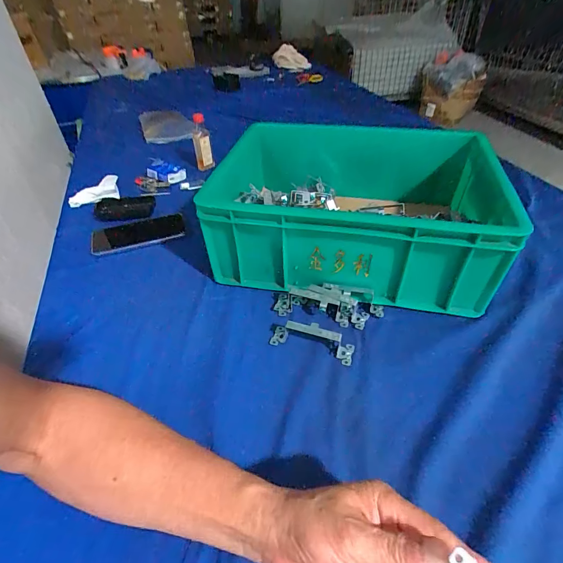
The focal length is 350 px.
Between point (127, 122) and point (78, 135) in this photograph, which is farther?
point (78, 135)

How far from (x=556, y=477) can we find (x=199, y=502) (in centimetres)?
32.3

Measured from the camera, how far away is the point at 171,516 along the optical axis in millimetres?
278

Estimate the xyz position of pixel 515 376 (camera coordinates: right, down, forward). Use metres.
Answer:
(0.268, 0.109, 0.399)

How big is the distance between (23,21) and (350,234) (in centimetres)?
169.0

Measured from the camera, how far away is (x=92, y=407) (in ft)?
1.03

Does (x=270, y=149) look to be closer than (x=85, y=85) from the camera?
Yes

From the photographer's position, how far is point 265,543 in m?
0.25

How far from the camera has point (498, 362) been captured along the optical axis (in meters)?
0.41

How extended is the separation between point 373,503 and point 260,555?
0.10 metres

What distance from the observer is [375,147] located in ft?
2.05

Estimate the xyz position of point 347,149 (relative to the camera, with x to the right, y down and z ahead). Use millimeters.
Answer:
(122, -242, 639)

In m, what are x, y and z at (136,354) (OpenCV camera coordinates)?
(-0.223, 0.112, 0.539)

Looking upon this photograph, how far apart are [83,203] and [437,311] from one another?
67.0 centimetres

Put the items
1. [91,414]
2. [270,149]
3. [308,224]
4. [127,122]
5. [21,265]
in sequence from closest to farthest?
1. [91,414]
2. [308,224]
3. [270,149]
4. [21,265]
5. [127,122]

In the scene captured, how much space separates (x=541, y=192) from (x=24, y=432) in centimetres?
87.5

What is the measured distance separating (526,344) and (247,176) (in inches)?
20.88

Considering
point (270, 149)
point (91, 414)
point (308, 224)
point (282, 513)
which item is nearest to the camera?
point (282, 513)

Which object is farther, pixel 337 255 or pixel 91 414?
pixel 337 255

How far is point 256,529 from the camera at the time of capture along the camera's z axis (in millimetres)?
254

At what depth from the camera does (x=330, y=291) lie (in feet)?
1.57

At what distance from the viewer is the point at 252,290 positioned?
52.4 cm

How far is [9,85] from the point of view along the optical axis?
1.02 m
